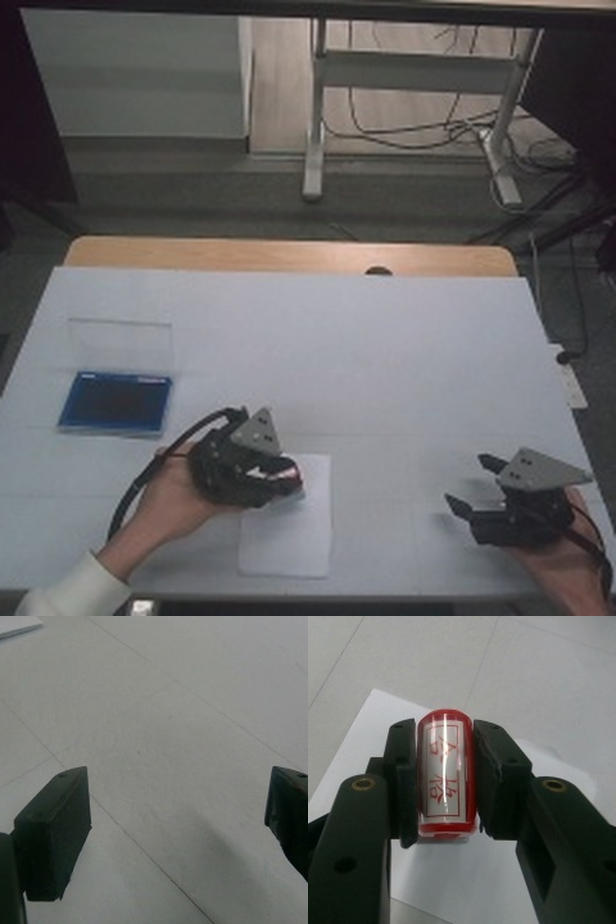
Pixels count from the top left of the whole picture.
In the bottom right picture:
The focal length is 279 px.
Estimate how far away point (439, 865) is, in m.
0.146
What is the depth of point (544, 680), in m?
0.190
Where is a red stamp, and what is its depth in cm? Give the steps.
Position in the image: (445, 773)
Opposite edges: (446, 710), (446, 838)
Size in the image = 838 - 710 = 128 px
True size ≈ 4.8 cm
Distance from the camera = focal length × true size / size in the image = 279 × 4.8 / 128 = 10.5 cm
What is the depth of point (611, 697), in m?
0.189
